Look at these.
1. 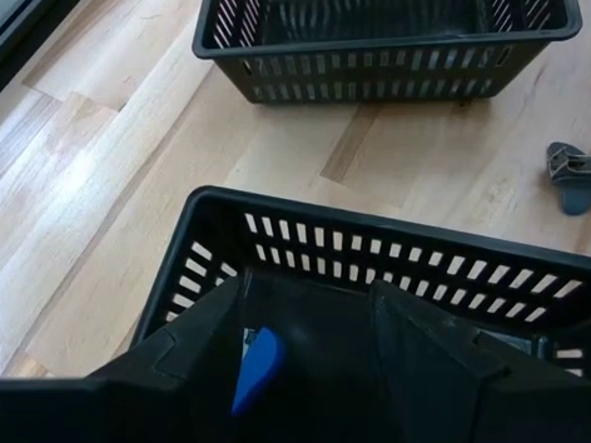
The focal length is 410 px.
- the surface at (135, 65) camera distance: 10.2 inches.
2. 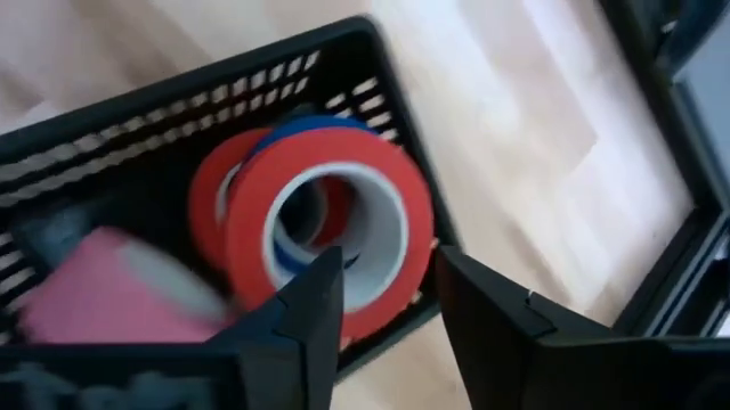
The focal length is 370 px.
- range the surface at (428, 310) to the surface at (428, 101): 4.5 inches.
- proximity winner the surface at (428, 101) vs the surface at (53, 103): The surface at (53, 103).
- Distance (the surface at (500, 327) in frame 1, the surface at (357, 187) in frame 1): 3.5 inches.
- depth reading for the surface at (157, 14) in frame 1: 10.9 inches.
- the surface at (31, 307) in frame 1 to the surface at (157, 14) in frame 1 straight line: 8.2 inches.
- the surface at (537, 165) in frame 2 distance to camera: 9.4 inches.
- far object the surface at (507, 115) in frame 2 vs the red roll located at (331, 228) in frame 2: The surface at (507, 115) in frame 2.
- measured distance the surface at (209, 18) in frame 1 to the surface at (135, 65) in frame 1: 3.6 inches.
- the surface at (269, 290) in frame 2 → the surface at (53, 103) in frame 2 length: 4.5 inches.
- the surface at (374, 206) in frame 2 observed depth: 5.3 inches.
